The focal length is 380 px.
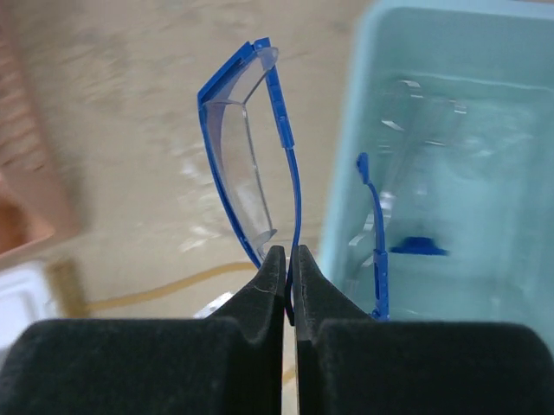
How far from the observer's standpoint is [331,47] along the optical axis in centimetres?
42.5

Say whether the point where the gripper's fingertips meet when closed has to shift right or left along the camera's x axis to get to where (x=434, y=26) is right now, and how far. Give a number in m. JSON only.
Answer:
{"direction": "right", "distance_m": 0.115}

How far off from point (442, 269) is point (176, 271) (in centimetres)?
30.3

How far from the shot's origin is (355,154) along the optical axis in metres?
0.278

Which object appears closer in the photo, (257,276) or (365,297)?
(257,276)

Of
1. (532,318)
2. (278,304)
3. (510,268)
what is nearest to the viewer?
(278,304)

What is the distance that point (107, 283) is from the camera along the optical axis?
1.526 feet

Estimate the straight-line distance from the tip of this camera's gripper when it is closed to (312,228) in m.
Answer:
0.276

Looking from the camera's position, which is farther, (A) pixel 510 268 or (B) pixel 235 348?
(A) pixel 510 268

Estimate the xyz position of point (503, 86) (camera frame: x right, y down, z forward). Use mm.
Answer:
(218, -117, 351)

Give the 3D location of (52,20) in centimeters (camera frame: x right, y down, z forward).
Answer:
(-28.4, -23.8, 48.9)

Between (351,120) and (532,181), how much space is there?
22.7cm

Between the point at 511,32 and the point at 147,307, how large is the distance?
45.3 centimetres

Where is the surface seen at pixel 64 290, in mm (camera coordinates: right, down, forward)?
(-261, 103, 469)

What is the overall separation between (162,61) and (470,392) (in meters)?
0.496

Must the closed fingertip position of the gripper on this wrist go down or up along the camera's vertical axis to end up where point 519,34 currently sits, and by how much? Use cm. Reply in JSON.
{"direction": "up", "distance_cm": 14.8}

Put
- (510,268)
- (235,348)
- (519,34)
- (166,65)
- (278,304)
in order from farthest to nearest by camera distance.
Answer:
(166,65), (510,268), (519,34), (278,304), (235,348)

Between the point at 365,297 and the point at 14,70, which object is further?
the point at 14,70

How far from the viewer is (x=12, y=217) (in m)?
0.486

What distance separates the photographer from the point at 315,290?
9.6 cm

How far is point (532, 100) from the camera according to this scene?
358 mm

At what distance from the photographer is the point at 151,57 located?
0.463 metres

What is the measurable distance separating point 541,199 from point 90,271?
507 millimetres

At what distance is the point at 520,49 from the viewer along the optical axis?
0.289 m

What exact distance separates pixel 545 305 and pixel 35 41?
646mm

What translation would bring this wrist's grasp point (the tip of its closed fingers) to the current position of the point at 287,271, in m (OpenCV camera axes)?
(-0.002, 0.002, -0.033)

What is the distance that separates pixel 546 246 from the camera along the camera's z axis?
330 millimetres
